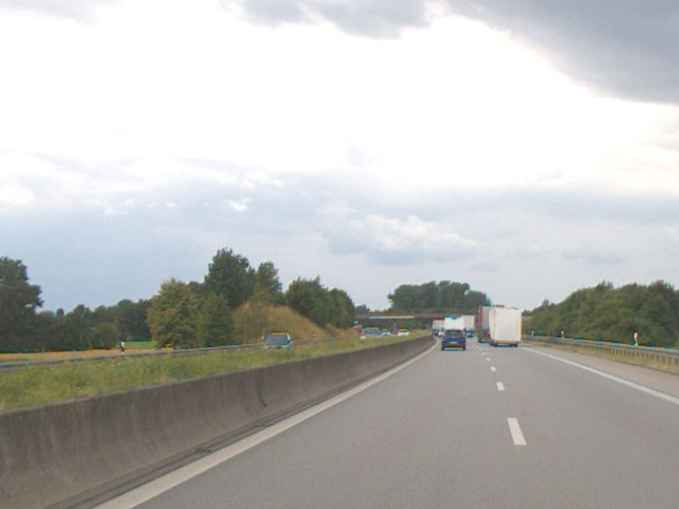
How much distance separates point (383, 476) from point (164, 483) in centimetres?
226

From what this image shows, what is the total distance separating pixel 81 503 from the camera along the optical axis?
13459 millimetres

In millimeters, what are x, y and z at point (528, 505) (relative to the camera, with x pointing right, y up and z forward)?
(1633, -2072, 13177)

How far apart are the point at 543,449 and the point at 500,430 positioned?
3.68 m

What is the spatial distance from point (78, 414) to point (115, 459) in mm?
930

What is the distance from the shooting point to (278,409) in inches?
1033

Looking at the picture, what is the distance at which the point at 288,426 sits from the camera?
77.9 feet

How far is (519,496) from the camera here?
14.0m

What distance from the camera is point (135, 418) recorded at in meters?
16.5

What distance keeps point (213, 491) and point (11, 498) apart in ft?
9.45

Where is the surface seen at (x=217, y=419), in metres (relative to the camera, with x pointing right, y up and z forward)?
(-1.62, -2.12, 20.89)

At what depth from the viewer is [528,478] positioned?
1565 cm

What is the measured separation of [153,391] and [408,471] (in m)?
3.05

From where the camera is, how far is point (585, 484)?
15.0 meters

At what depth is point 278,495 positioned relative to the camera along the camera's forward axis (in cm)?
1412

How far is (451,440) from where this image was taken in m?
20.6

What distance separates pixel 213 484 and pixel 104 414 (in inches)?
48.2

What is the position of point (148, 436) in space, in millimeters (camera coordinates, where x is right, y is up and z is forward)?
(-2042, -1869, 16847)
